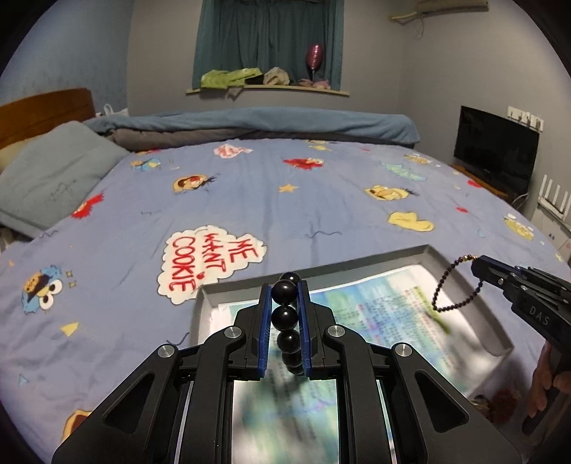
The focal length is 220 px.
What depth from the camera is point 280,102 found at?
1871 millimetres

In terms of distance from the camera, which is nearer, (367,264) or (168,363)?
(168,363)

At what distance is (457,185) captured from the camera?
592mm

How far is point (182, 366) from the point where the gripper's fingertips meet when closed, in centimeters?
8.0

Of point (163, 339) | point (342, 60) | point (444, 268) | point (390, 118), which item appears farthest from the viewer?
point (342, 60)

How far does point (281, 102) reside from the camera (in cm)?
187.6

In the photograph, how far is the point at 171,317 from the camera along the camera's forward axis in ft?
0.671

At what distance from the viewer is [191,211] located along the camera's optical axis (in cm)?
39.8

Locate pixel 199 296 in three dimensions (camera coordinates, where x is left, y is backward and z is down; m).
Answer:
(0.085, -0.200, 0.060)

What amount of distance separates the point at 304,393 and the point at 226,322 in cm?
10.5

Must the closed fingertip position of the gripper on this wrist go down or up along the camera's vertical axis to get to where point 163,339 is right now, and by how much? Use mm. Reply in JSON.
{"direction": "down", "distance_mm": 71}

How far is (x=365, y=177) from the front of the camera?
0.571m

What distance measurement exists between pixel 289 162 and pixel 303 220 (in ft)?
1.106

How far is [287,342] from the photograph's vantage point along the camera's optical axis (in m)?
0.105

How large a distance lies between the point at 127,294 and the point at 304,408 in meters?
0.241

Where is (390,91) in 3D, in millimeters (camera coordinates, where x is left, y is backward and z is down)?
(-1195, -1878, -1636)

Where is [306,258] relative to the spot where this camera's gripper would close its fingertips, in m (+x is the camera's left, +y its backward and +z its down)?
(-0.029, -0.163, -0.004)

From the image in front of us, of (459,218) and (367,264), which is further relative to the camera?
(459,218)

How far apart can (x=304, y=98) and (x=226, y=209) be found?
200.2 cm

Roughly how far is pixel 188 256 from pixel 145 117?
1.011 meters

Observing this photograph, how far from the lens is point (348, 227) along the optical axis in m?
0.355

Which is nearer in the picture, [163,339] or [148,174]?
[163,339]

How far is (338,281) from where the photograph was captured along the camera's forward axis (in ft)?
0.806

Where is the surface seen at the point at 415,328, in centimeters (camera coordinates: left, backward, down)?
(-14.2, -19.3, 10.1)

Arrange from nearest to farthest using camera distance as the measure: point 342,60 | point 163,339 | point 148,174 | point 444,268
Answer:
1. point 163,339
2. point 444,268
3. point 148,174
4. point 342,60

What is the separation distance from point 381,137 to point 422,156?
24.3cm

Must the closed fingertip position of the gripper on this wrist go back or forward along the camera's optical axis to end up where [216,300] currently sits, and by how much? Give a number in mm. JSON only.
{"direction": "forward", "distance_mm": 88}
